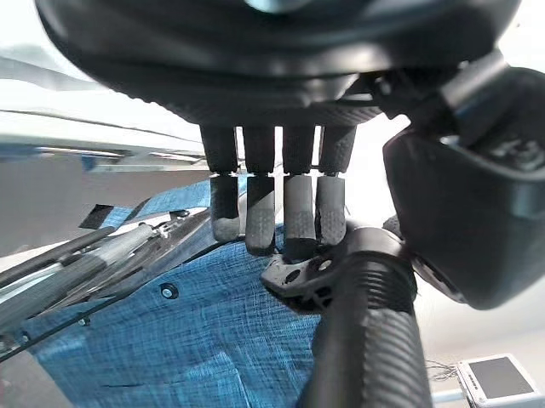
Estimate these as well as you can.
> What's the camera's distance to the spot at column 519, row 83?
I'd estimate 0.048 metres.
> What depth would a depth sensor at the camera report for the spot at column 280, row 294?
I'd say 0.135 metres.
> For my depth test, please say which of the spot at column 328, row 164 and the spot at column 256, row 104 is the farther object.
The spot at column 328, row 164, by depth.
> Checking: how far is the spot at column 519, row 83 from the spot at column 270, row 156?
Roughly 0.096 metres.
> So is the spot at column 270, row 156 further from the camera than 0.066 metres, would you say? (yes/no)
yes
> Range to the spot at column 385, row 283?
Approximately 0.069 metres.
